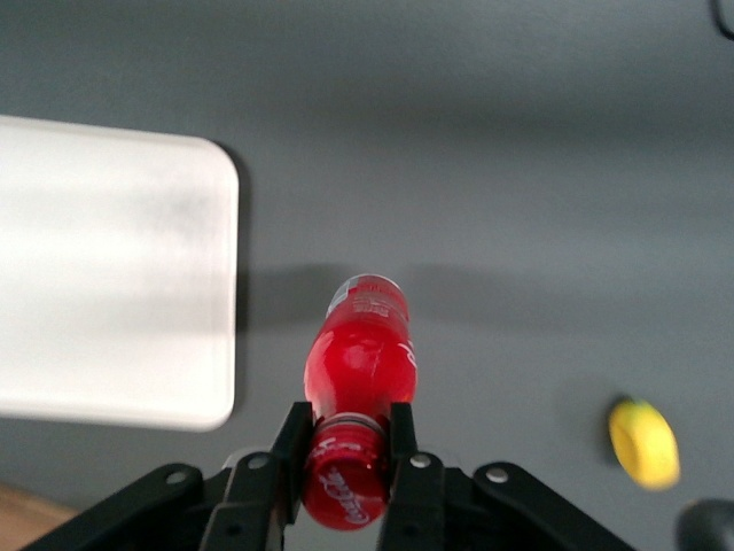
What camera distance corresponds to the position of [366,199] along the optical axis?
1.218 feet

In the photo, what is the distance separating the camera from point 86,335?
1.299 ft

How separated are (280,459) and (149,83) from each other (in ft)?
1.10

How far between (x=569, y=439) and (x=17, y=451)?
550 millimetres

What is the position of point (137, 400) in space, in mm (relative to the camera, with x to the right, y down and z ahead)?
(-223, 118, 416)

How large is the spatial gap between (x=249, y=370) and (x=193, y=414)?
73 mm

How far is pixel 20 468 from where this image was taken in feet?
1.43

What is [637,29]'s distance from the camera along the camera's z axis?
13.44 inches

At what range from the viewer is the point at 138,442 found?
432 mm

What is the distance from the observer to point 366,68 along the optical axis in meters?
0.34

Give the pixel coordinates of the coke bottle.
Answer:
(359, 344)

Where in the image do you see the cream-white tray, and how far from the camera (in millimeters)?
(109,270), 380 millimeters

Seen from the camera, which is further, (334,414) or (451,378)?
(451,378)

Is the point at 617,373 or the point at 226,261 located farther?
the point at 617,373

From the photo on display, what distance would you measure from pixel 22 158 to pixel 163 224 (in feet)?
0.39

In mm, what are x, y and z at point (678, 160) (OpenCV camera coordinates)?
(260, -99, 372)

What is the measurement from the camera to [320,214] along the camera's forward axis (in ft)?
1.23

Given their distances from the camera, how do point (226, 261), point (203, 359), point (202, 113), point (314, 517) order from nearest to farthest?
point (314, 517) < point (202, 113) < point (226, 261) < point (203, 359)

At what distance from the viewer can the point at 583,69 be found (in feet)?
1.14
